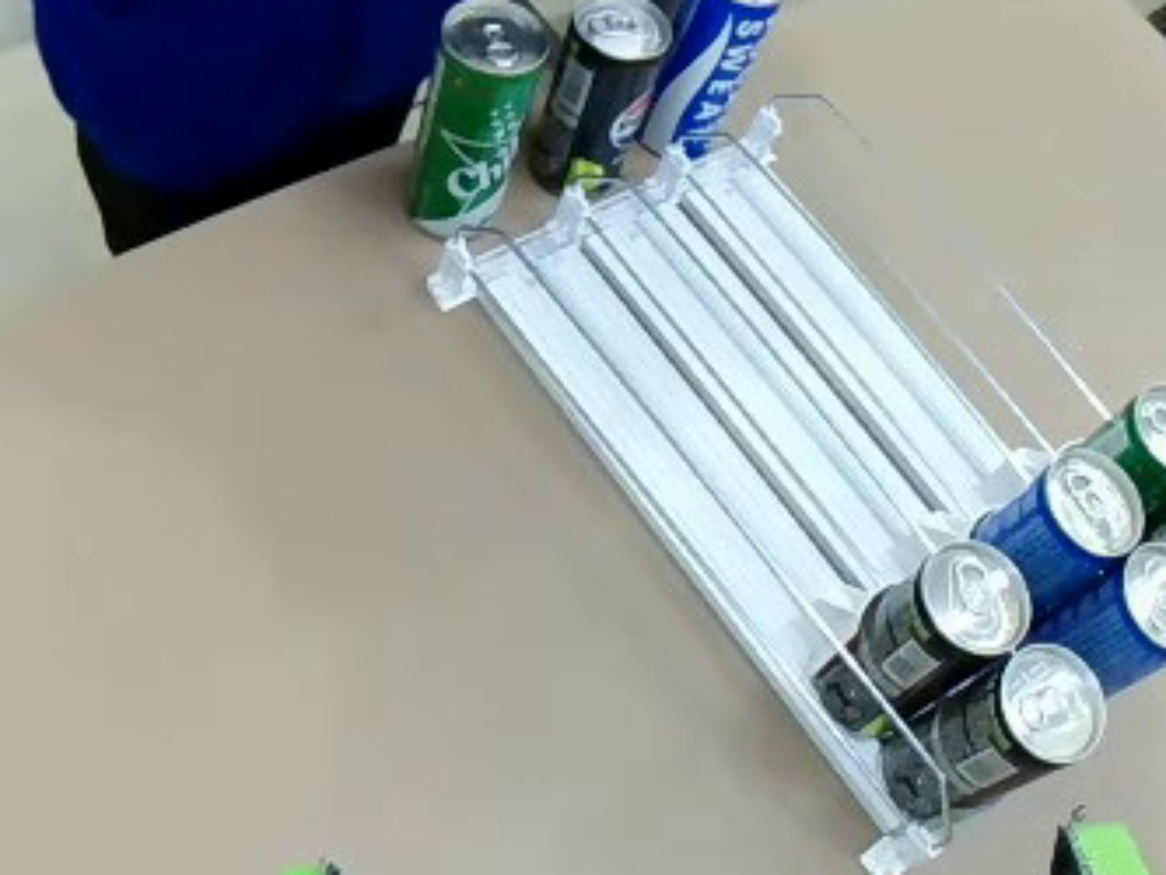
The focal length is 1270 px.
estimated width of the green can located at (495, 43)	5cm
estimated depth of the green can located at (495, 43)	56cm
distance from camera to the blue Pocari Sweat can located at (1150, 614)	51cm
